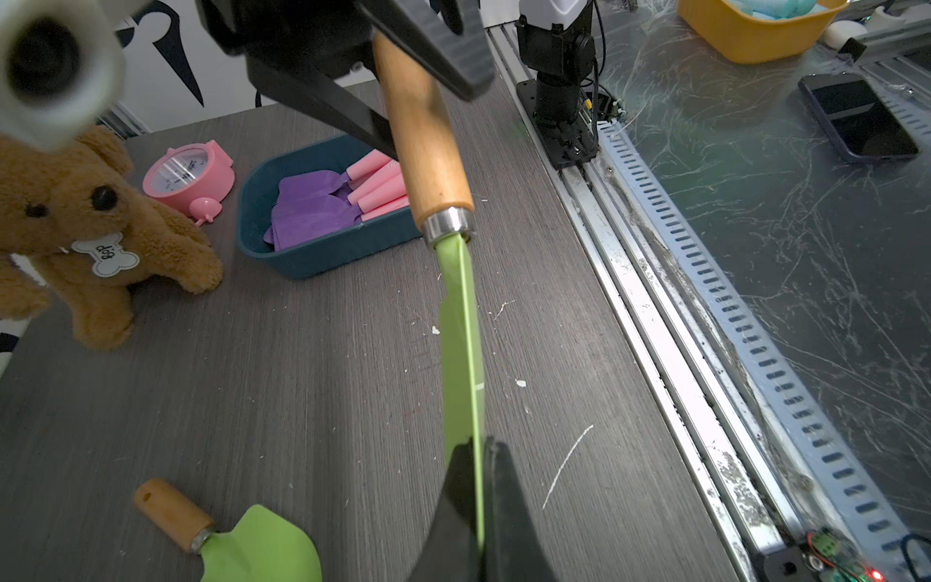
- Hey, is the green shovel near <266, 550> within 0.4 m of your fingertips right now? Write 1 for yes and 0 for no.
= 1
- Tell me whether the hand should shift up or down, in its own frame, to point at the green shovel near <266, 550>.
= down
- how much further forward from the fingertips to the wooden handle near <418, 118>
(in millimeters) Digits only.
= 61
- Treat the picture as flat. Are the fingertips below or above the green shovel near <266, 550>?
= above
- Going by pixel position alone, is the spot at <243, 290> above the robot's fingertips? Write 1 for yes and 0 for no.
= 1
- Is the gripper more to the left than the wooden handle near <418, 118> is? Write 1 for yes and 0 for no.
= 0
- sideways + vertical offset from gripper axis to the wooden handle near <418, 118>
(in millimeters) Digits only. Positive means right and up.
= -19, 84
